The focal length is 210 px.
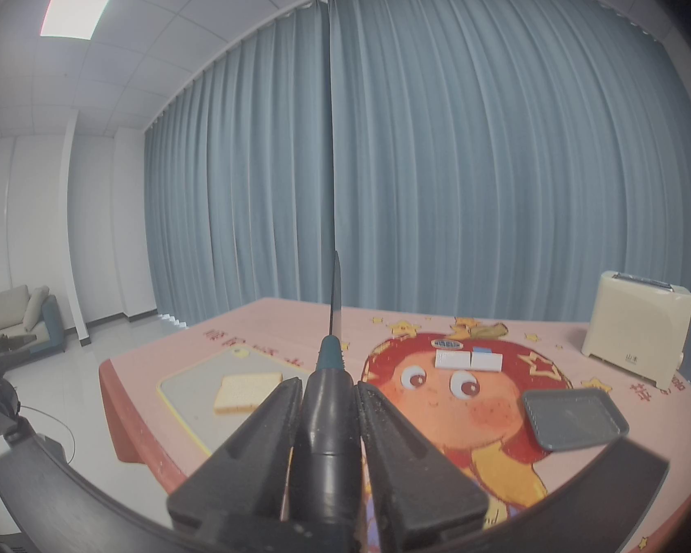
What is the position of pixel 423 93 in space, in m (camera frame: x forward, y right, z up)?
(0.853, 0.423, 0.942)

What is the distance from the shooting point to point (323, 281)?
1.221 meters

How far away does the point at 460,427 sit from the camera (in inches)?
8.26

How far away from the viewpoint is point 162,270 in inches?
86.26

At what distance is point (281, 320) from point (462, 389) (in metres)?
0.460

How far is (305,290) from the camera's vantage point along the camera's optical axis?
1.312 m

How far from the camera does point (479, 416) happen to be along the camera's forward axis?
22.0 cm

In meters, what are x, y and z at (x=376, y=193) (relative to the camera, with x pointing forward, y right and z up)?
(1.034, 0.163, 0.422)

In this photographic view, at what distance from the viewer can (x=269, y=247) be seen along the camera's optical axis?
1.404 meters

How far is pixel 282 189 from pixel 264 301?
833 mm

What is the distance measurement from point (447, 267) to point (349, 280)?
518 mm

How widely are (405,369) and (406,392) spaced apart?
0.058 meters

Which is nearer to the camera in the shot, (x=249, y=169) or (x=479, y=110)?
(x=479, y=110)

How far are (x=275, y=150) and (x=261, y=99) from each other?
1.598ft

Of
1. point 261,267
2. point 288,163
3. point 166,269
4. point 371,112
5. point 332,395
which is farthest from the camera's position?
point 166,269

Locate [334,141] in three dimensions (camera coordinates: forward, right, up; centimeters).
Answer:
(102.1, -5.1, 72.7)

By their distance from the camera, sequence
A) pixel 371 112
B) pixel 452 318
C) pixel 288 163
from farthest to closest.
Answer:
1. pixel 288 163
2. pixel 371 112
3. pixel 452 318

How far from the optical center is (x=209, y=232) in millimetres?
1616

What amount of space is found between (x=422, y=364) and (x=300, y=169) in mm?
1205

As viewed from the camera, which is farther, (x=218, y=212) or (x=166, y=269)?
(x=166, y=269)

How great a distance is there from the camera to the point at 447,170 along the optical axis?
0.905m

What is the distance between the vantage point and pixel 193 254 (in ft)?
5.851
